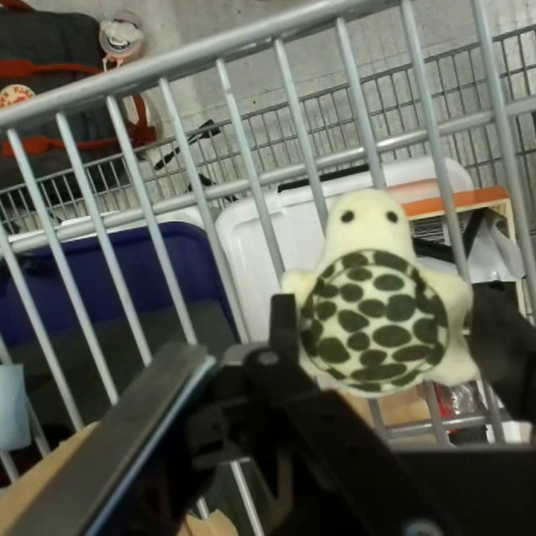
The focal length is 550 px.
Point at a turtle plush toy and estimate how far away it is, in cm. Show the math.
Pixel: (384, 307)
Opposite edges: (362, 191), (392, 392)
Apparent size = √((392 − 362)² + (392 − 191)²) = 203 px
Actual size ≈ 6.2 cm
Depth = focal length × actual size / apparent size = 550 × 6.2 / 203 = 16.8 cm
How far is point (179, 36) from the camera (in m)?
0.878
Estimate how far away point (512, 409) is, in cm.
14.6
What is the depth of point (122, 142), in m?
0.189
